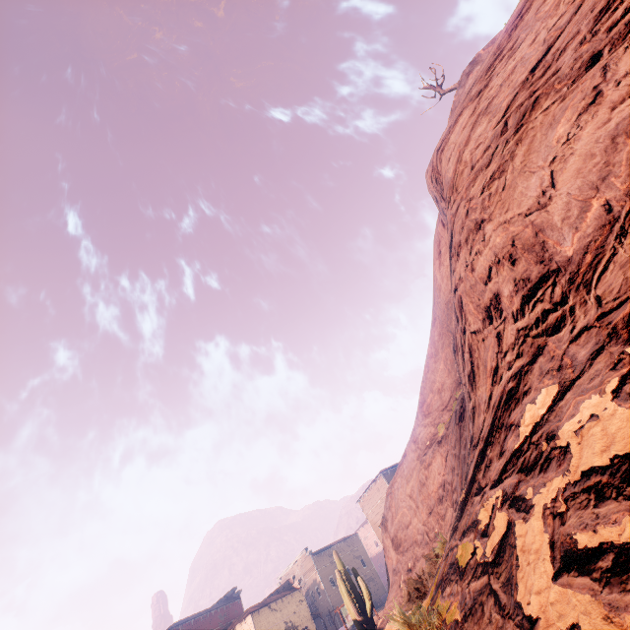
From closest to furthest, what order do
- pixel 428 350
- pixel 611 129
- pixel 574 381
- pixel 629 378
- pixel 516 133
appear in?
pixel 629 378 → pixel 574 381 → pixel 611 129 → pixel 516 133 → pixel 428 350

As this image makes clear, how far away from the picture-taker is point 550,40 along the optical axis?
4934mm

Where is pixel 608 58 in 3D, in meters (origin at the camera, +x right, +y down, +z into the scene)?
(3.09, -2.69, 3.31)

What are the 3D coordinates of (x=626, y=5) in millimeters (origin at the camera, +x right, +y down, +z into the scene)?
(3344, -3323, 3381)

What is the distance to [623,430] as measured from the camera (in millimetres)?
1652

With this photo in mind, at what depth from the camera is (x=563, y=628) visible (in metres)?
1.34

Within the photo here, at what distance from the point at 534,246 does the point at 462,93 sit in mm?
22784

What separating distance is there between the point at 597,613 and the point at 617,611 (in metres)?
0.11

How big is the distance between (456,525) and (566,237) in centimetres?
373

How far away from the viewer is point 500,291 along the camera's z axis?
171 inches

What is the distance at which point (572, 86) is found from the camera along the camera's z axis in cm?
377

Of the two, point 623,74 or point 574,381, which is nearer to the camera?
point 574,381

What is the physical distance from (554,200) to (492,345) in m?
1.98

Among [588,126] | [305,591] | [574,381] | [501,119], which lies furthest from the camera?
[305,591]

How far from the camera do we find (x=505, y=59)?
264 inches

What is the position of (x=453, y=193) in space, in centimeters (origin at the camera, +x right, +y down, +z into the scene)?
(303, -266, 689)

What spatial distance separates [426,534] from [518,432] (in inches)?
586

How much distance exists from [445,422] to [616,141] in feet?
50.6

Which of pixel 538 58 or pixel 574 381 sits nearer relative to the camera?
pixel 574 381

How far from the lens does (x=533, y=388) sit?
10.0 feet

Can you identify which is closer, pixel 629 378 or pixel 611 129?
pixel 629 378

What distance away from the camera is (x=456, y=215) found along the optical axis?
6.22 metres

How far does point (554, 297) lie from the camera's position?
329cm
